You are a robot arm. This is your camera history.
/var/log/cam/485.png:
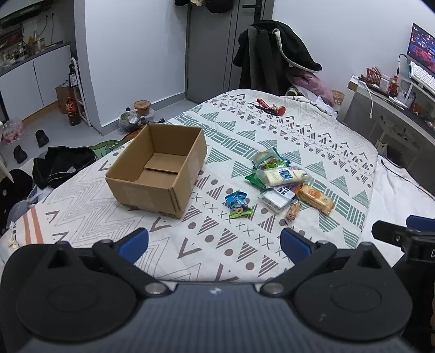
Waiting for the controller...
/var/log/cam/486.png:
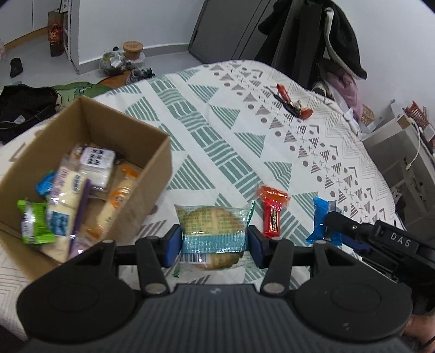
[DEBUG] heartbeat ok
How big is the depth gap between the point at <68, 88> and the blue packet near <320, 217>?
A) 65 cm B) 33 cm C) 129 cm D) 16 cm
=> A) 65 cm
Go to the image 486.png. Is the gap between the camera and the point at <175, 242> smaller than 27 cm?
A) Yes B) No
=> A) Yes
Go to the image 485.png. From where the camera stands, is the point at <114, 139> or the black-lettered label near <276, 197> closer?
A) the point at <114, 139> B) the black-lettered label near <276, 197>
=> B) the black-lettered label near <276, 197>
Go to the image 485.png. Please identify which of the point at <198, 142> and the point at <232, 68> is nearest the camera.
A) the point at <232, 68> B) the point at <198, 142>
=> B) the point at <198, 142>
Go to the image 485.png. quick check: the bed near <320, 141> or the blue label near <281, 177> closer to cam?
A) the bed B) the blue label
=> B) the blue label
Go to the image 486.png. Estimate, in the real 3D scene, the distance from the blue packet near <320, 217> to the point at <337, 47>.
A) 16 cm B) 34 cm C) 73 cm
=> C) 73 cm
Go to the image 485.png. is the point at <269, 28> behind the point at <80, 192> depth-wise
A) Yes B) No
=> A) Yes
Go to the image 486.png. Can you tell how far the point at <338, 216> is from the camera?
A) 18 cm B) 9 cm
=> A) 18 cm
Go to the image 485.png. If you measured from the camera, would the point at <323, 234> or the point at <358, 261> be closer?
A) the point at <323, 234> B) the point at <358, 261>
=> B) the point at <358, 261>
